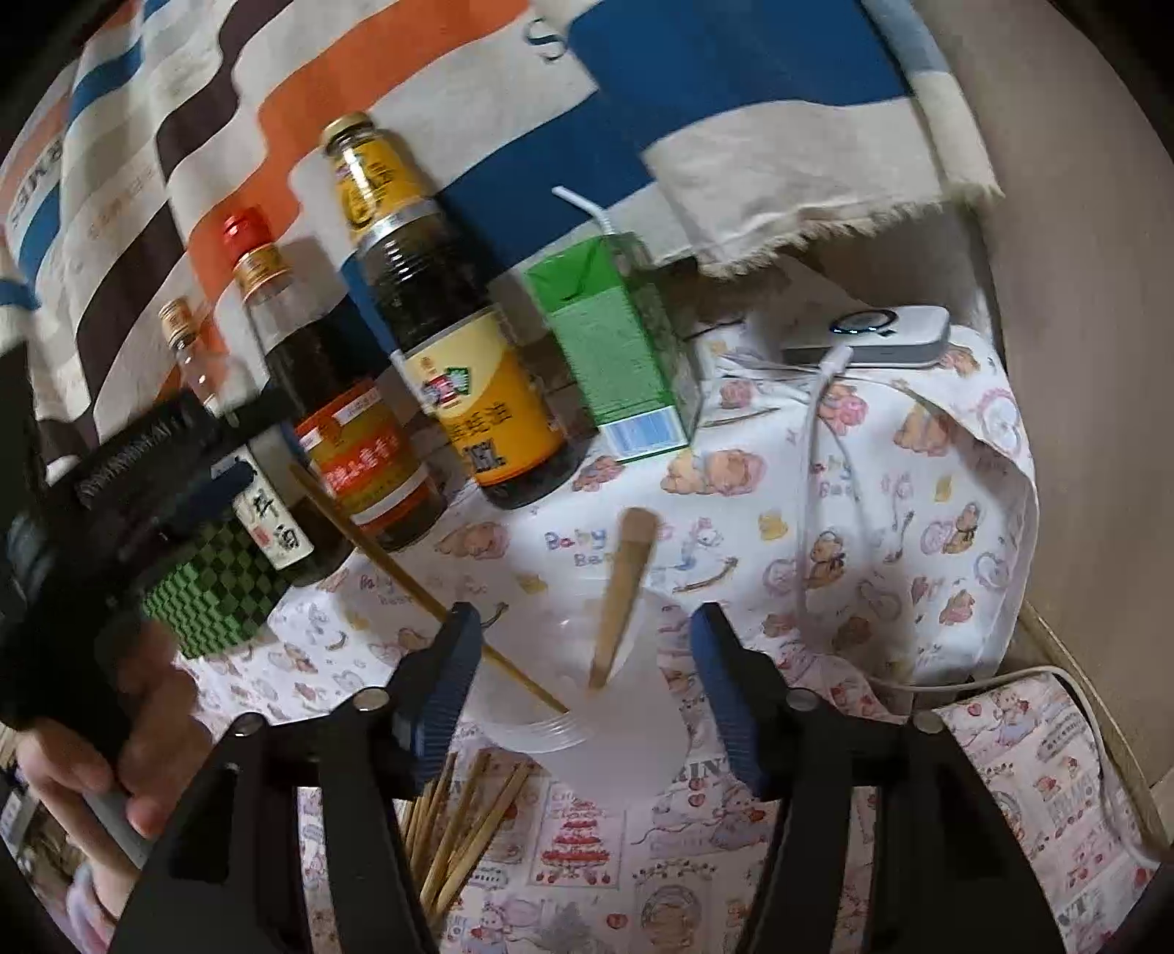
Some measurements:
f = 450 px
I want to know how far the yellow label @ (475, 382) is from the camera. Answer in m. 0.21 m
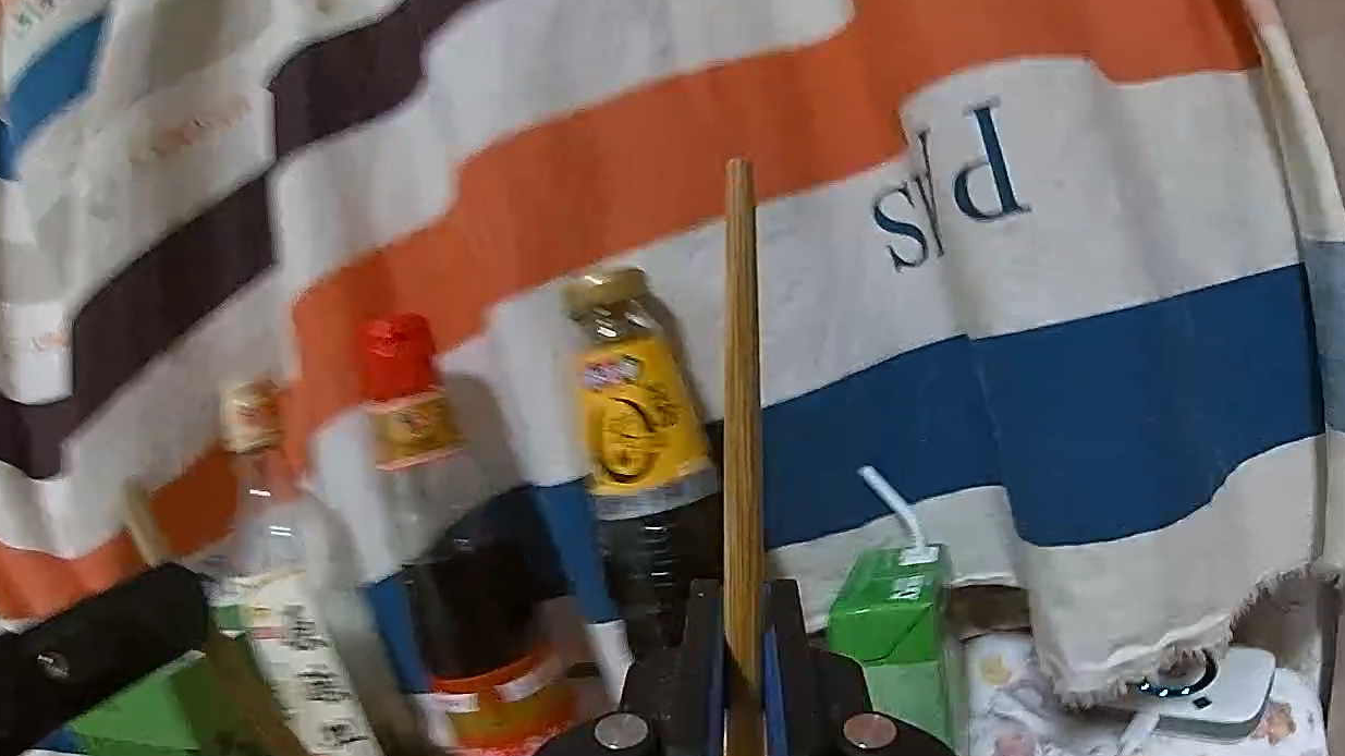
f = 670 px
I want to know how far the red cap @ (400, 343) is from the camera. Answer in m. 0.26 m
